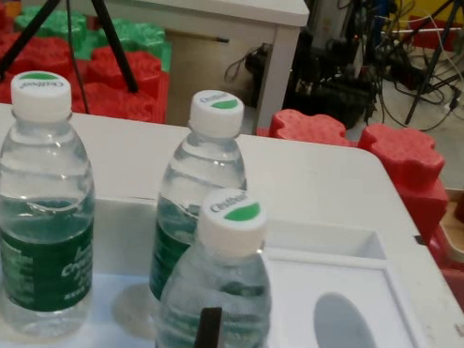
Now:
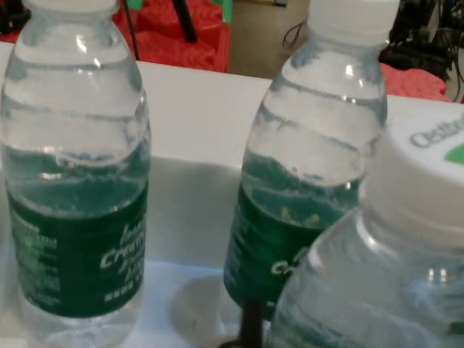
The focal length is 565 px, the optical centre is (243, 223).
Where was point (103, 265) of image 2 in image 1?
[63, 274]
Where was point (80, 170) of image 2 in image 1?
[48, 213]
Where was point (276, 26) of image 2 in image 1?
[218, 61]
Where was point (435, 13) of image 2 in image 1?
[359, 52]
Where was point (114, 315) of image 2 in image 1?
[71, 310]
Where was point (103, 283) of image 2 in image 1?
[63, 287]
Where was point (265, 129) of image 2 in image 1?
[169, 183]
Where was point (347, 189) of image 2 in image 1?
hidden
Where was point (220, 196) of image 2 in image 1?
[147, 225]
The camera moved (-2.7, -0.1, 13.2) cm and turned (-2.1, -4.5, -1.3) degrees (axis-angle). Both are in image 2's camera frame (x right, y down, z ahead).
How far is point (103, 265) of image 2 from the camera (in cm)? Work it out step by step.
In image 1: (63, 274)
Lens distortion: small
Without the rotation = (63, 274) rotated by (2.1, 4.5, 1.3) degrees = (110, 249)
Disparity in y = 249 − 265 = -16 px
Pixels from centre = 249 − 223 = 26 px
Depth = (focal length × move down − pixels from centre × move ahead) / disparity = (565 × (-0.1) − 26 × 13.2) / (-16) = (-56.5 − 343.2) / (-16) = -399.7 / (-16) = 25.0 cm
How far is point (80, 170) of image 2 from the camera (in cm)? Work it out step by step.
In image 1: (48, 213)
Lens distortion: small
Without the rotation = (48, 213) rotated by (2.1, 4.5, 1.3) degrees = (97, 189)
Disparity in y = 189 − 170 = 19 px
Pixels from centre = 189 − 223 = -34 px
Depth = (focal length × move down − pixels from centre × move ahead) / disparity = (565 × (-0.1) − (-34) × 13.2) / 19 = (-56.5 − (-448.8)) / 19 = 392.3 / 19 = 20.6 cm
